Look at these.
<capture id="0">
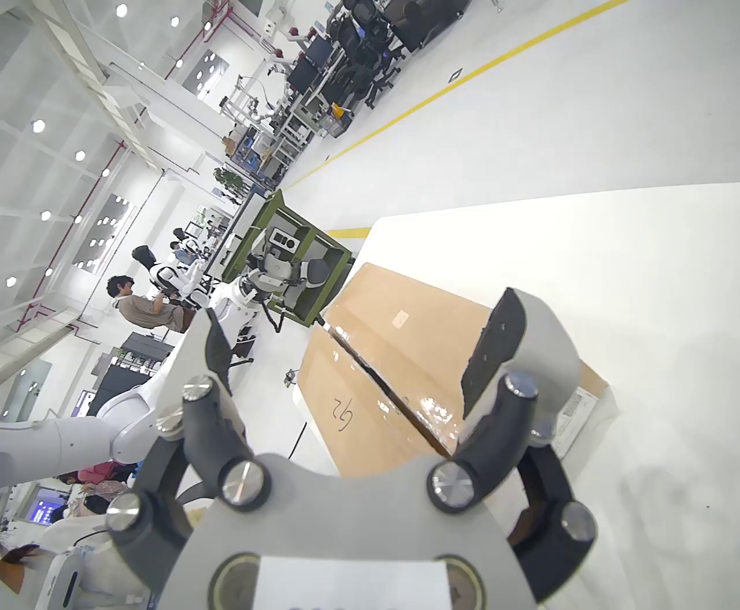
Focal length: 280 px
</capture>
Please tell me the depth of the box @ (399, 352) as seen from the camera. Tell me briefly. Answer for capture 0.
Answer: The camera is separated from the box @ (399, 352) by 31 cm.
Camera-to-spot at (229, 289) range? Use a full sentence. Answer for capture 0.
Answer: The camera sees the spot at (229, 289) at a depth of 55 cm.
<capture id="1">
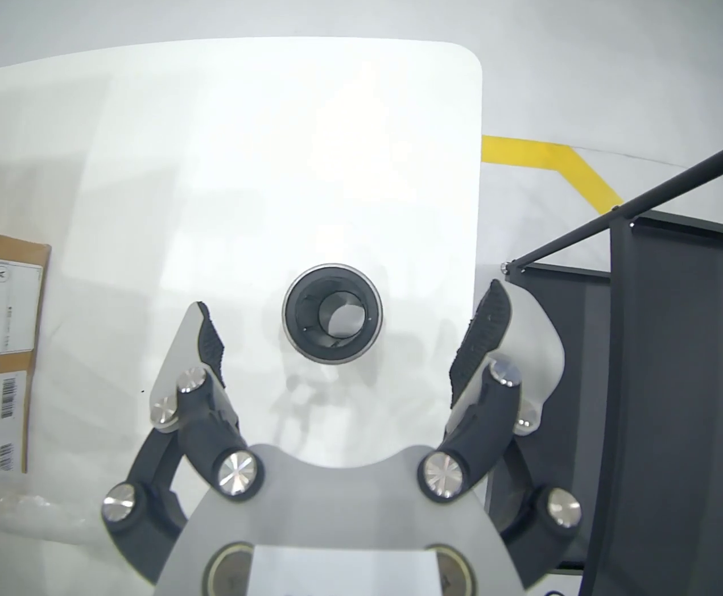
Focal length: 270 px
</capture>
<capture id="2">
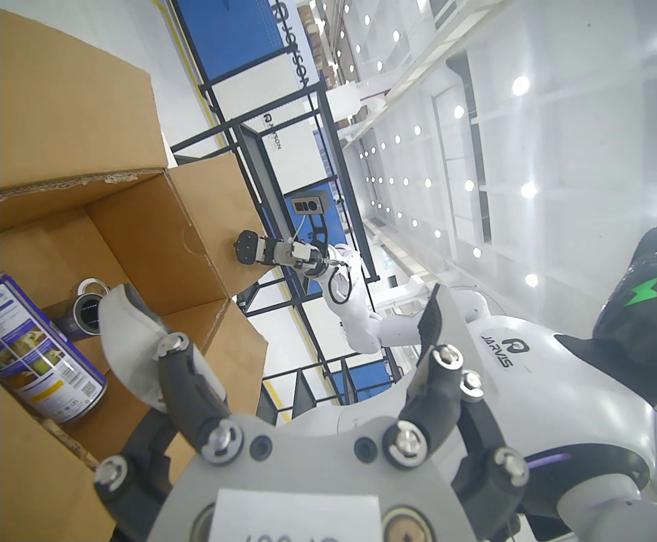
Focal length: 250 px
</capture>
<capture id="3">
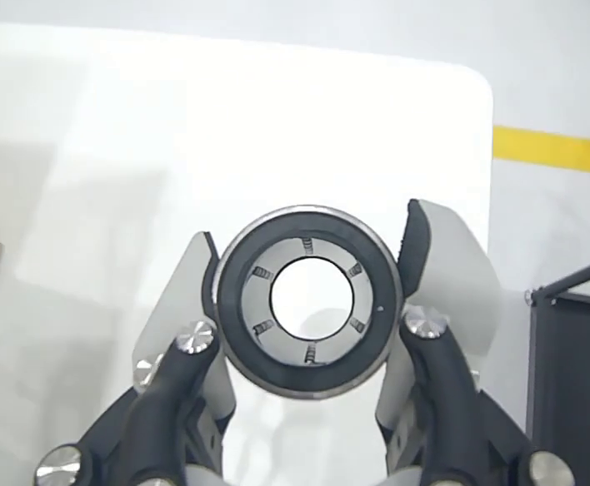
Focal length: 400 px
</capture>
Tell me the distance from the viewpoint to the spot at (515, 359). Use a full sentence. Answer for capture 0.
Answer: From the lens, the spot at (515, 359) is about 8 cm away.
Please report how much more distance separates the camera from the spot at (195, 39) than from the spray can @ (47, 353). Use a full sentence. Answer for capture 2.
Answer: The front-to-back separation from the spray can @ (47, 353) back to the spot at (195, 39) is 211 cm.
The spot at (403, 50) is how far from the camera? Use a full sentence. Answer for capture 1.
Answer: The photo places the spot at (403, 50) at a depth of 22 cm.
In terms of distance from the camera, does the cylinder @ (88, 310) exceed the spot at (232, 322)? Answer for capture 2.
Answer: Nope.
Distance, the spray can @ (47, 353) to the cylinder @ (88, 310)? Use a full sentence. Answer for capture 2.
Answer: In the real scene, the spray can @ (47, 353) and the cylinder @ (88, 310) are separated by 6 cm, point to point.
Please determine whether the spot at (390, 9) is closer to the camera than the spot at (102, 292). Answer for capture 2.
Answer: Nope.
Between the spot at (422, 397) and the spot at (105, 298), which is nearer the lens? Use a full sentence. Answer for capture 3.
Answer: Between the spot at (105, 298) and the spot at (422, 397), the lens is nearest to the spot at (422, 397).
